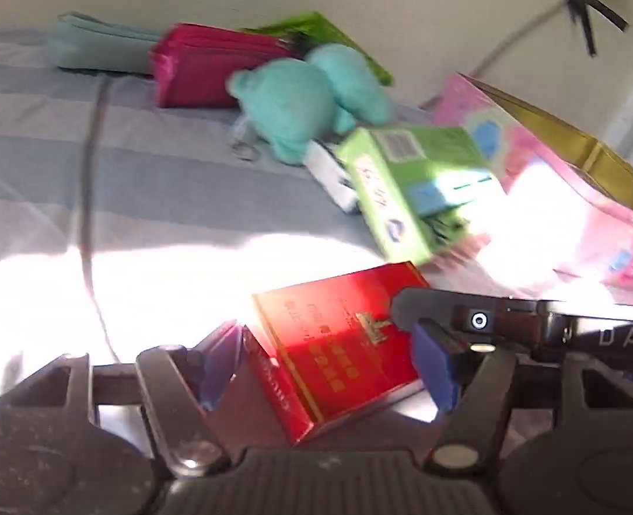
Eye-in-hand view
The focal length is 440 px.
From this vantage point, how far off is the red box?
14.2 cm
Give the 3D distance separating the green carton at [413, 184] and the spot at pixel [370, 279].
9.4 cm
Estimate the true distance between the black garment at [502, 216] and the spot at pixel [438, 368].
I don't see any black garment in this image.
